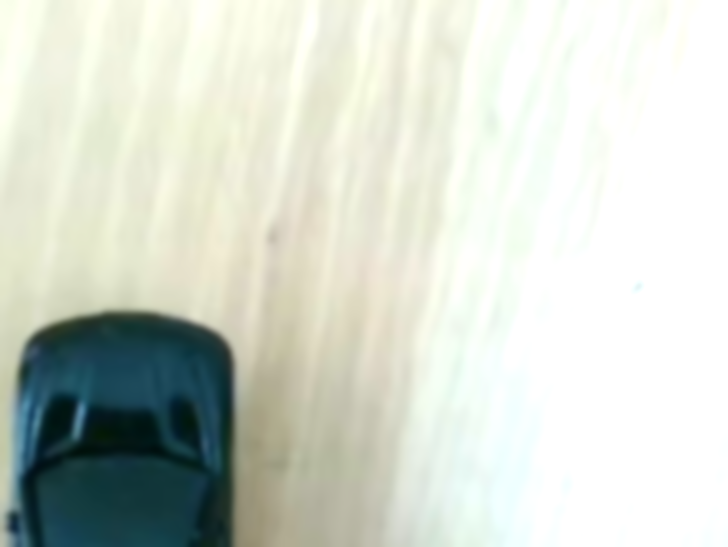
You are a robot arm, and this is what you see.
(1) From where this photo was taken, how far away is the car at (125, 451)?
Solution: 10.7 cm.
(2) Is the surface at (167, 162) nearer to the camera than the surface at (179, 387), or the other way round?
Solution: The surface at (179, 387).
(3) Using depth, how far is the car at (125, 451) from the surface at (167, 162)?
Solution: 4.8 cm.
